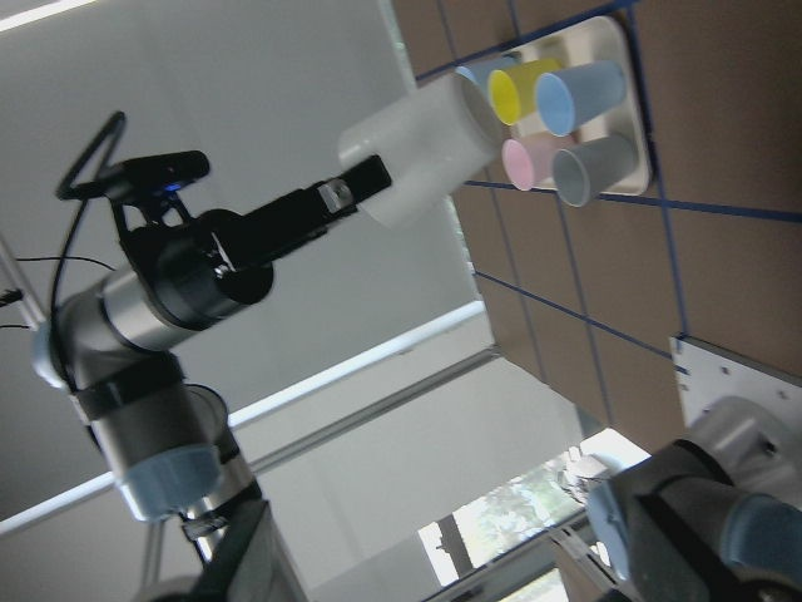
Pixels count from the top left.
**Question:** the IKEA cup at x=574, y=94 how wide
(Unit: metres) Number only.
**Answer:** 0.058

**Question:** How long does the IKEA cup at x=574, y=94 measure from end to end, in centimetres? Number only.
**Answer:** 9.3

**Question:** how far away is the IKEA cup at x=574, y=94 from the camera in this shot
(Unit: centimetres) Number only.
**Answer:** 60.3

